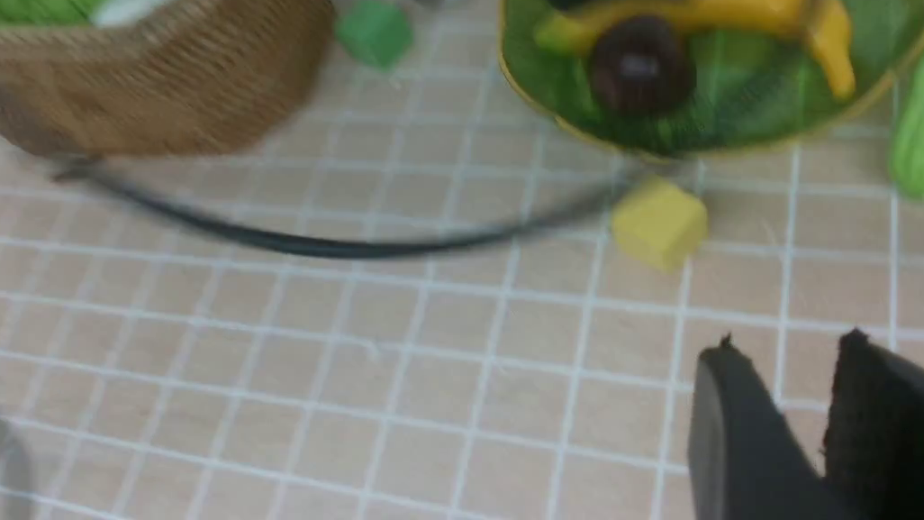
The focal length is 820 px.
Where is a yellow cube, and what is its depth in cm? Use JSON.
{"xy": [658, 225], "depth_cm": 41.2}
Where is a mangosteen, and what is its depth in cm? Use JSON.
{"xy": [643, 70], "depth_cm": 44.0}
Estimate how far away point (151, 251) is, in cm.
54.7
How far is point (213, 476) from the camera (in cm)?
44.9
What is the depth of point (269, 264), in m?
0.513
